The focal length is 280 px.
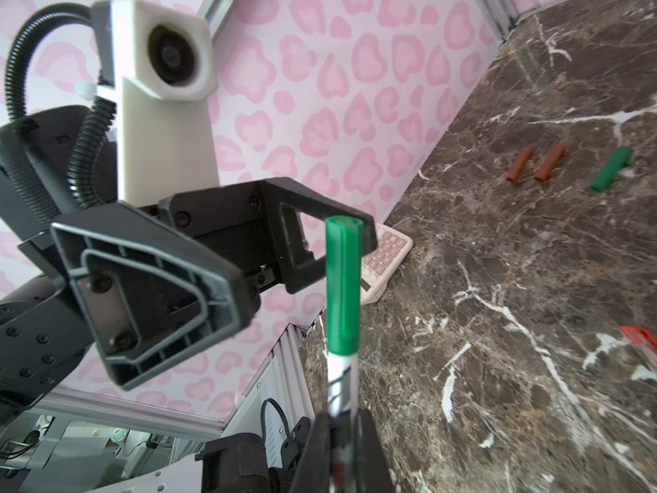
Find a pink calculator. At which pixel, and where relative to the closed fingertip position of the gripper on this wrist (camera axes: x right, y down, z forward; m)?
(387, 252), offset (0.094, -0.042, 0.352)

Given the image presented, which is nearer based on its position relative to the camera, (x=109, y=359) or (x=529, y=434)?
(x=109, y=359)

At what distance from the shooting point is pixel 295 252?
166 millimetres

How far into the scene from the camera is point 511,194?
331 mm

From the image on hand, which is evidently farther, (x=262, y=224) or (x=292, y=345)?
(x=292, y=345)

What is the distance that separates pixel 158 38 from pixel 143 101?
25 mm

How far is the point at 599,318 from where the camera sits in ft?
0.705

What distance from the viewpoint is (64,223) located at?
0.097m

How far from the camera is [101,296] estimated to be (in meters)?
0.106

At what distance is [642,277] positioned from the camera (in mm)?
205

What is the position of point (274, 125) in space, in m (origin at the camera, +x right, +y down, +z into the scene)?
(-0.095, -0.202, 0.499)

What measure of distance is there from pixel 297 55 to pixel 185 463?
557mm

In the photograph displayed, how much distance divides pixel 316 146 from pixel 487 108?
29.6cm

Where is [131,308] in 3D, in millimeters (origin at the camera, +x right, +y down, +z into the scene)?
(-74, 22, 108)

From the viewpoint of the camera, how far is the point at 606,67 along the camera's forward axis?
0.306m

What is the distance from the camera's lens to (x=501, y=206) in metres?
0.334

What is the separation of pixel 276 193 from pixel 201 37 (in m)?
0.075

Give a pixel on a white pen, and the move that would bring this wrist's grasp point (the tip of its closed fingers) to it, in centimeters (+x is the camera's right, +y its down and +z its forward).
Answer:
[340,375], offset (0.1, -1.7, -1.7)

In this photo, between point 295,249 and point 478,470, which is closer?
point 295,249
